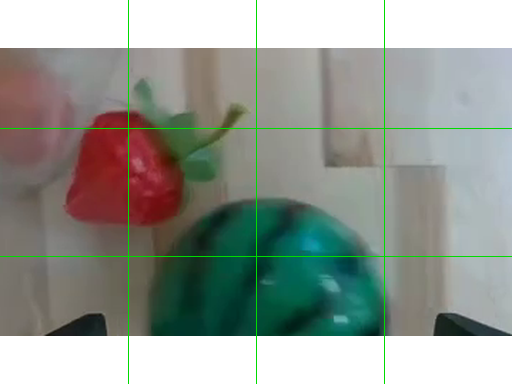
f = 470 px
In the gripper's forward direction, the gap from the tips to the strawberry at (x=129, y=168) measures 2.0 centimeters.
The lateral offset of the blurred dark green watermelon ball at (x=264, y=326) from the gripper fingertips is 0.5 centimeters left.
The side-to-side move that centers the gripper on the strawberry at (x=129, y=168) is 3.8 centimeters left.
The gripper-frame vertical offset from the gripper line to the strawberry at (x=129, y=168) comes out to 3.5 centimeters up.
